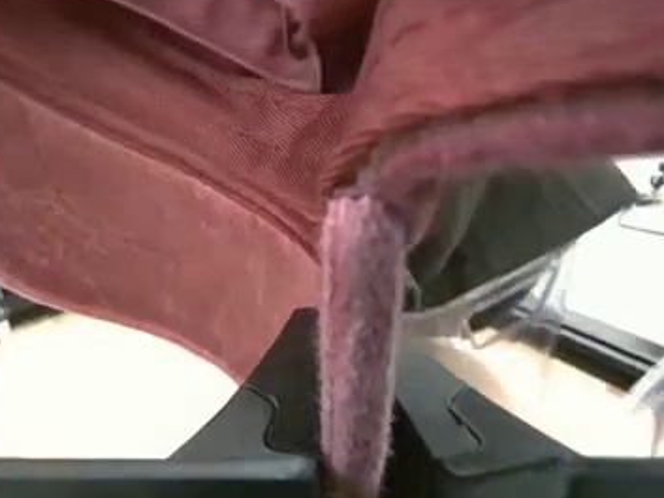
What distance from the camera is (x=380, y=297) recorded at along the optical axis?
63mm

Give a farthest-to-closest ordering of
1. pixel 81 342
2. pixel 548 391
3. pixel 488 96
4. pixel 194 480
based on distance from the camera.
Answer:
pixel 81 342
pixel 548 391
pixel 488 96
pixel 194 480

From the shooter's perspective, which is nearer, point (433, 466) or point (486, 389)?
point (433, 466)

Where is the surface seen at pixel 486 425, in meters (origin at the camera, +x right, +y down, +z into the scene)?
(0.016, 0.019, 0.068)

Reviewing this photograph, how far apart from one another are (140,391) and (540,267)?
26.9 cm

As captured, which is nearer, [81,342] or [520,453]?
[520,453]

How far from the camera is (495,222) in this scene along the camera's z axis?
0.330 m

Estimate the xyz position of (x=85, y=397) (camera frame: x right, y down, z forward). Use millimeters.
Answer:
(-169, 102, 408)

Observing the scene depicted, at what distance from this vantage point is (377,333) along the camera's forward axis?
6.4 centimetres

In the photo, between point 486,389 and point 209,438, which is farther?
point 486,389

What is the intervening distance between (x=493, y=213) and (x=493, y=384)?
5.20 inches

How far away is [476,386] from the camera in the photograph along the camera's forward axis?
40.5 centimetres

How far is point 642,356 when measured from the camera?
0.398 metres

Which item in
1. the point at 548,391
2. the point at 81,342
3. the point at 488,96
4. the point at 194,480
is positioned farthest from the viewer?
the point at 81,342

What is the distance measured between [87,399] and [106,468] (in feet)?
1.348

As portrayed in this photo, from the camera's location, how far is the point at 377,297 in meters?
0.063

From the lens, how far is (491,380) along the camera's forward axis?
16.17 inches

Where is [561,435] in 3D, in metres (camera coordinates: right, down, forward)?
(0.129, 0.105, 0.363)

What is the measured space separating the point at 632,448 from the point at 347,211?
13.84 inches

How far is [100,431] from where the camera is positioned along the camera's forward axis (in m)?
0.375

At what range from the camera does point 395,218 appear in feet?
0.201

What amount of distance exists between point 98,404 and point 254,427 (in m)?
0.376

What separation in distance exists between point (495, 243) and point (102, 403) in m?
0.271
